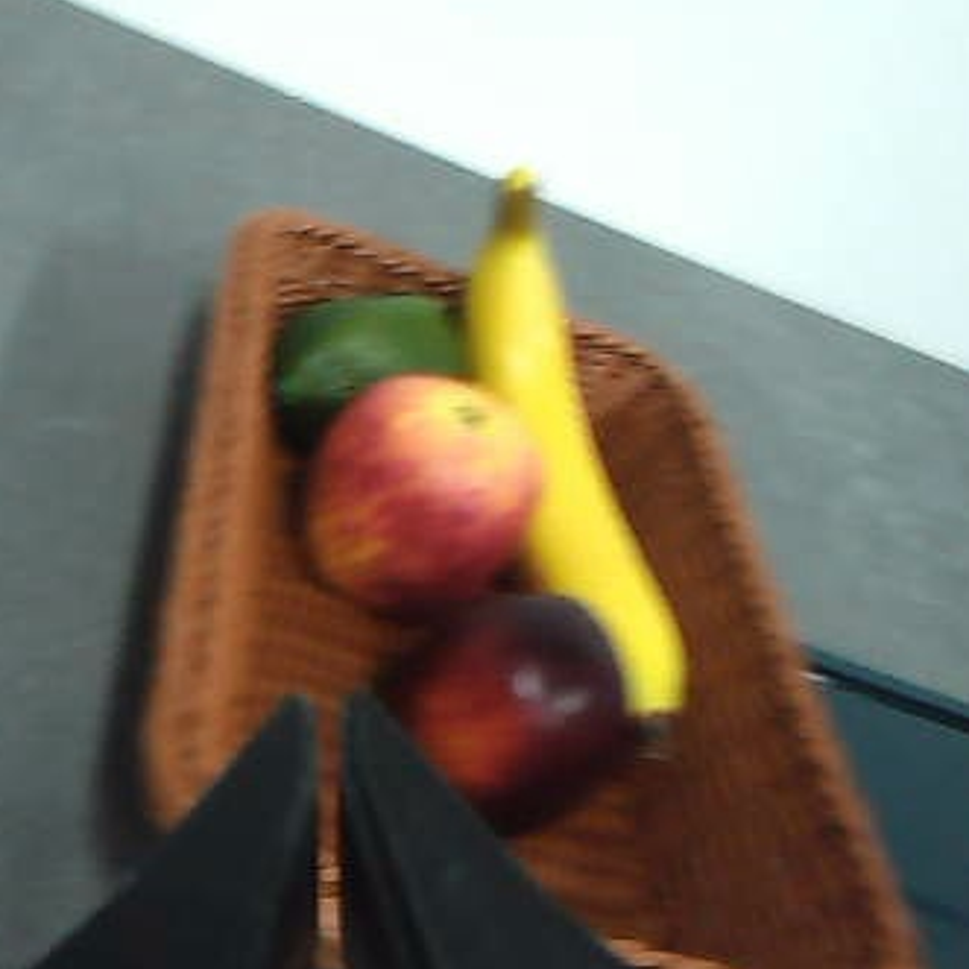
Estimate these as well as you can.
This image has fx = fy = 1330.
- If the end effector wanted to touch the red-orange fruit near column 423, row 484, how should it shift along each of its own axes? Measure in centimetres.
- It's 2.6 centimetres right, 8.0 centimetres down and 24.3 centimetres forward.
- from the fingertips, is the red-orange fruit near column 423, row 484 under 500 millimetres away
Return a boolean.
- True
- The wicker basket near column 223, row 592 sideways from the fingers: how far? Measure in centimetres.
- Just about 2.6 centimetres left.
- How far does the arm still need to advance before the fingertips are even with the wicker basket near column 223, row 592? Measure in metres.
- 0.176 metres ahead.
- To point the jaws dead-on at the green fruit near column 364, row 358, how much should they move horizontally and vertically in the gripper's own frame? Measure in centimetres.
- To center the green fruit near column 364, row 358 on the tool axis, the gripper moves 1.0 centimetres right and 6.5 centimetres down.
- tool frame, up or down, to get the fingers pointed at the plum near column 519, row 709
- In the gripper frame, the vertical direction toward the plum near column 519, row 709 is down.
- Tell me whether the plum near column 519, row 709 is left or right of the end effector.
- The plum near column 519, row 709? right.
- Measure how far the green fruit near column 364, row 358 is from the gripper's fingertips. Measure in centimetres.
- That's about 31.9 centimetres.
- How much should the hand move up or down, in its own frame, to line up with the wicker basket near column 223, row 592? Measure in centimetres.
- The TCP, moving up or down in gripper coordinates to center on the wicker basket near column 223, row 592, needs to go 7.9 centimetres down.
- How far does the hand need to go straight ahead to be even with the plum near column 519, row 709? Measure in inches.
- 7.1 inches ahead.
